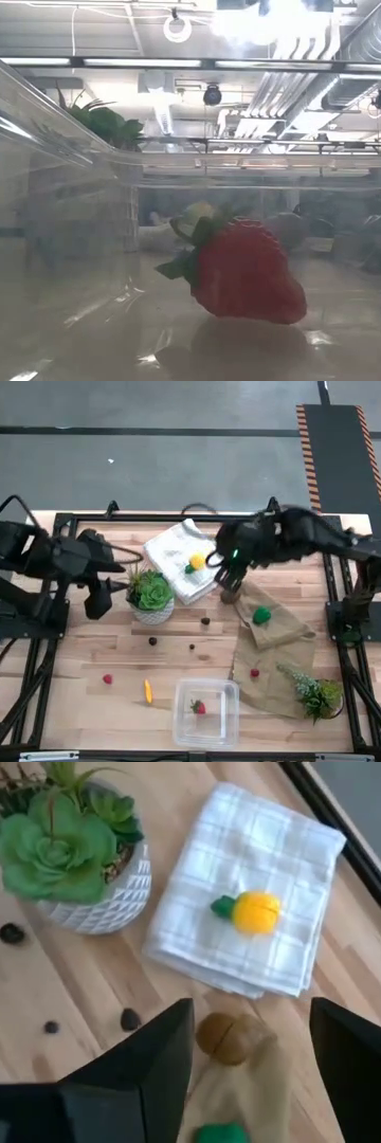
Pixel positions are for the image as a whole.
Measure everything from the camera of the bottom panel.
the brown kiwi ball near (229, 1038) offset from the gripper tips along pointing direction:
9in
